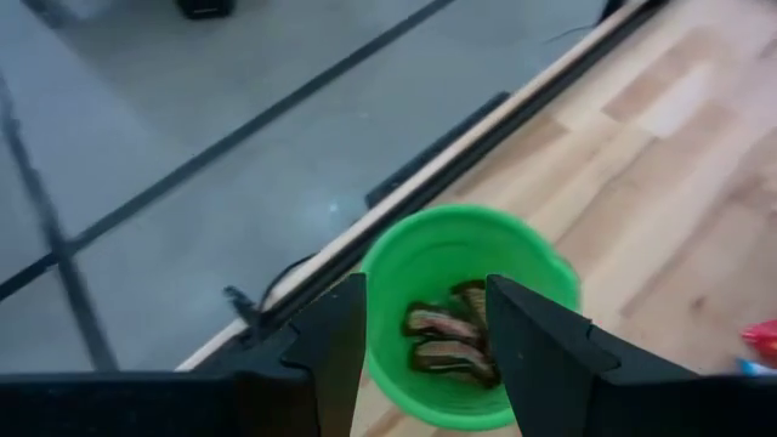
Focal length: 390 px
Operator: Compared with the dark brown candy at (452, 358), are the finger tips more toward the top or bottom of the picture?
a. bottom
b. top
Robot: b
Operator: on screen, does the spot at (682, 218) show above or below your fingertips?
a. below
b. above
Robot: b
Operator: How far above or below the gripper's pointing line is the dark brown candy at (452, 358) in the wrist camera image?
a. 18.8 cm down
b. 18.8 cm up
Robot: a
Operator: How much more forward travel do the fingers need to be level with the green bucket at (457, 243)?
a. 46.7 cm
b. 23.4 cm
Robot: b
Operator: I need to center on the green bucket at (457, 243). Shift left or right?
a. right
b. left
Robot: a
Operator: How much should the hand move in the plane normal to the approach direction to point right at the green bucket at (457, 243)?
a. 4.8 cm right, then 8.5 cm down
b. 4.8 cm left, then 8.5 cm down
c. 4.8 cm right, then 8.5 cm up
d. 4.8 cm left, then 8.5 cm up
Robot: a
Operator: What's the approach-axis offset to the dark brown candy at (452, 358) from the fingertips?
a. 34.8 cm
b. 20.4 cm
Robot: b
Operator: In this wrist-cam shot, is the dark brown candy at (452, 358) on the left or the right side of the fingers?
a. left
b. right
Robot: b
